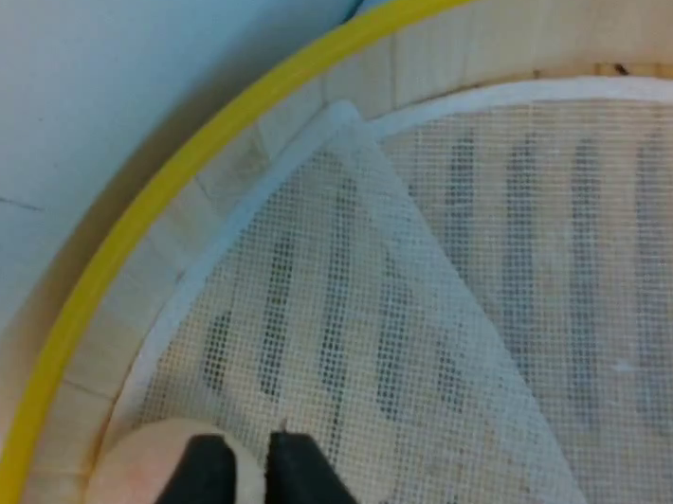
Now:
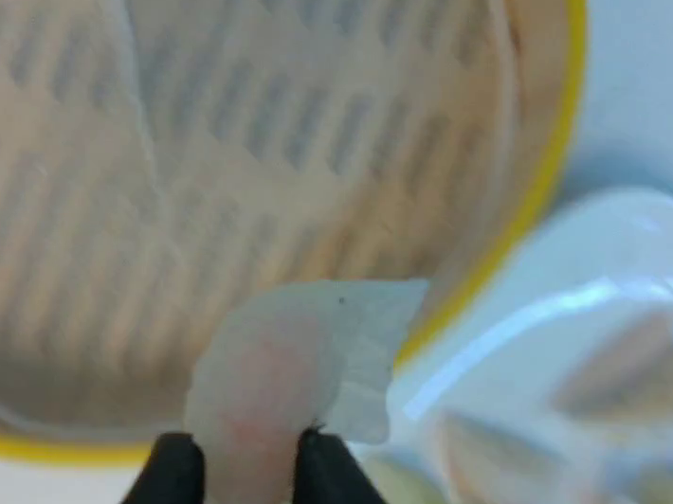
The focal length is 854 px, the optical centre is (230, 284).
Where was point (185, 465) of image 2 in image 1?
on the gripper
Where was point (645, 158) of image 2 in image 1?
out of view
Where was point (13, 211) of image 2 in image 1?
out of view
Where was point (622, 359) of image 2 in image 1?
out of view
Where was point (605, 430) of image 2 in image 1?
out of view
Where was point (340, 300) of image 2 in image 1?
moved
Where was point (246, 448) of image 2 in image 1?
moved
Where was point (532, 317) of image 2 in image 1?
out of view
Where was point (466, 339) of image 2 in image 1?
out of view
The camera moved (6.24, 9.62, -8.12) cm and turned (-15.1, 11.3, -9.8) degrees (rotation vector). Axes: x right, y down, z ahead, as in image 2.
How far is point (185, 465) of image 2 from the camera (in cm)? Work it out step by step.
Match in image 1: it moves with the camera, so can't triangulate
Estimated depth ~ 10.3 cm
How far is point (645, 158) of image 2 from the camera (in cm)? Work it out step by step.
Match in image 1: out of view, so can't triangulate
Estimated depth ~ 31.8 cm
